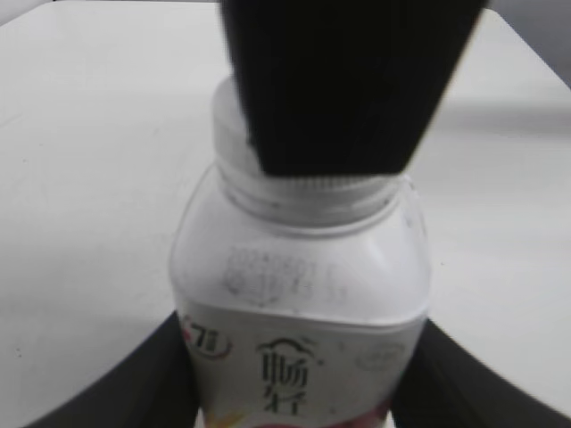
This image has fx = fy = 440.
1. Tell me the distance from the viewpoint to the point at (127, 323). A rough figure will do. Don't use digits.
Nineteen centimetres
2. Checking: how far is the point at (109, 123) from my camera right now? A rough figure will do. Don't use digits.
Thirty-three centimetres
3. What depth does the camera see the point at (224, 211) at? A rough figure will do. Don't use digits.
Eight centimetres
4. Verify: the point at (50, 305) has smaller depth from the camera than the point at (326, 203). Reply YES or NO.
NO
